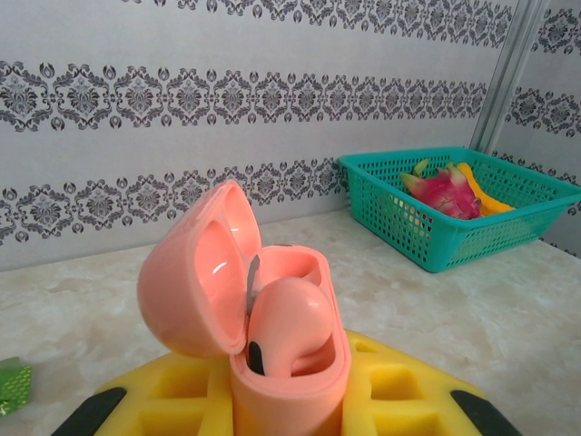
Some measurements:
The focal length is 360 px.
Identify whichever of the salmon-pink charging case located at (290, 391) and the spot at (532, 47) lies farther from the camera.
Answer:
the spot at (532, 47)
Which sits in front relative to the camera, the spot at (349, 399) or the spot at (558, 110)?
Answer:
the spot at (349, 399)
What depth would a depth sensor at the camera report for the spot at (405, 396)? Answer in cm.
Answer:
6.8 centimetres
For this image, is the camera closer to the spot at (142, 326) or not, when compared with the spot at (378, 228)?
Answer:
yes
